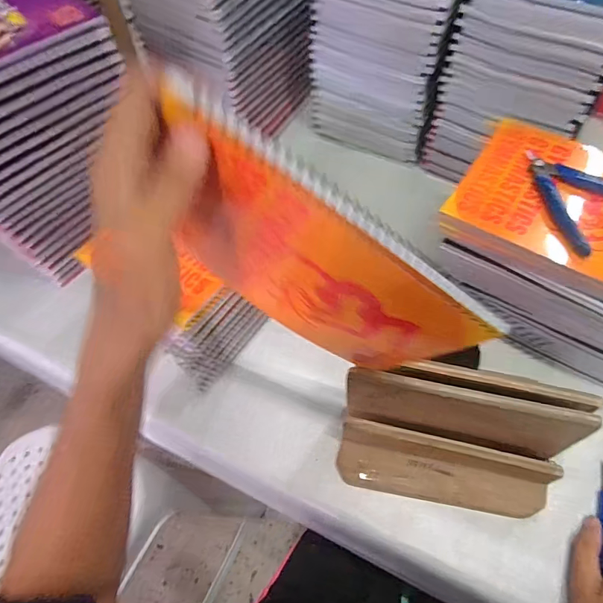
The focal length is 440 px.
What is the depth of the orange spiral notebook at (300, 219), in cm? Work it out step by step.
Opposite edges: (163, 80), (503, 336)
Physical size ≈ 26.1 cm
Apparent size = √((503 − 163)² + (336 − 80)²) = 426 px
Depth = focal length × physical size ÷ apparent size = 440 × 26.1 ÷ 426 = 27.0 cm
